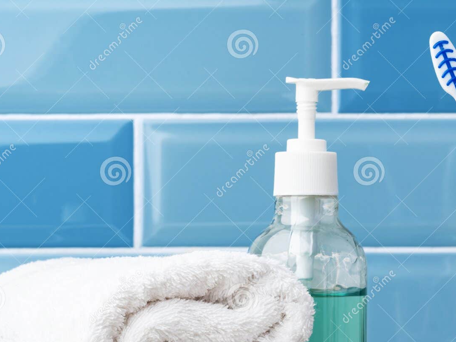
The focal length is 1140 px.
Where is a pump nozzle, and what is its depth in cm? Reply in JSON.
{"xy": [308, 169], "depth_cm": 59.1}
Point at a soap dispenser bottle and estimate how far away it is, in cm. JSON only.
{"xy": [320, 263], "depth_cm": 59.4}
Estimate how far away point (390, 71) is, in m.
0.784
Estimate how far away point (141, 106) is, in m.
0.786
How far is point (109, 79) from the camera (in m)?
0.788
